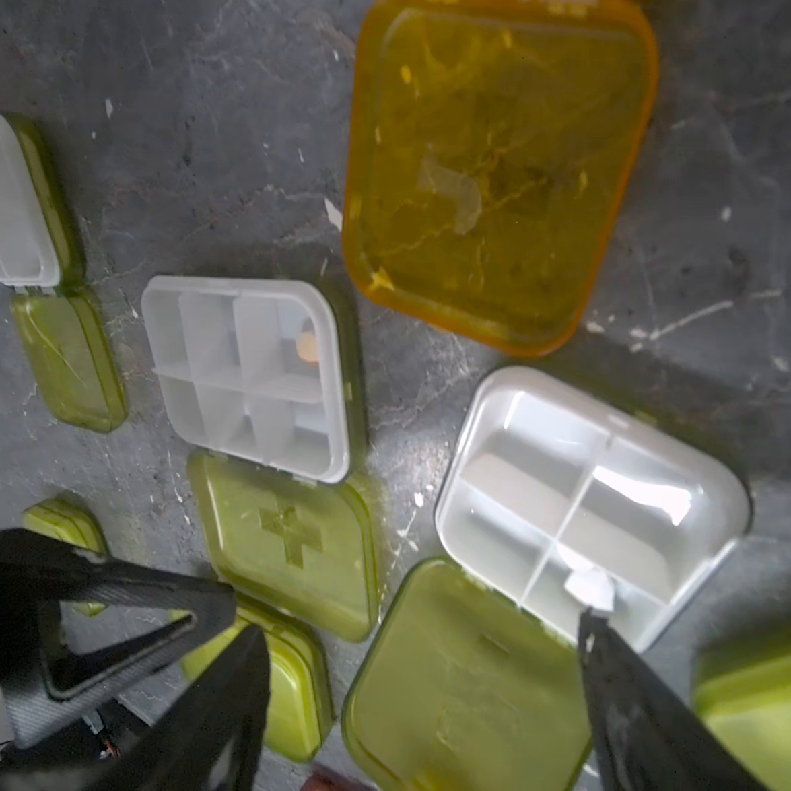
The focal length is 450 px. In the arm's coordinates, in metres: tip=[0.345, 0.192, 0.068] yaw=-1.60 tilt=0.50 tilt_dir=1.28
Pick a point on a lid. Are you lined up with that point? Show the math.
Lid: pixel (505, 91)
Going straight down, the gripper lands at: (518, 509)
Error right in the image ~ -0.010 m
Error up in the image ~ 0.107 m
Image right, in the arm's axes = (cos(yaw), sin(yaw)) = (cos(-1.60), sin(-1.60)) = (-0.029, -1.000)
Image up, in the arm's axes = (-sin(yaw), cos(yaw)) = (1.000, -0.029)
Move = error right * image right + error up * image up = -0.010 * (-0.029, -1.000) + 0.107 * (1.000, -0.029) = (0.107, 0.007) m
Goal = tip + move = (0.345, 0.192) + (0.107, 0.007) = (0.452, 0.199) m
Length of the move = sqrt(0.107**2 + 0.007**2) = 0.107 m
Lined up (within 0.02 m)? 0.107 >= 0.02, so no
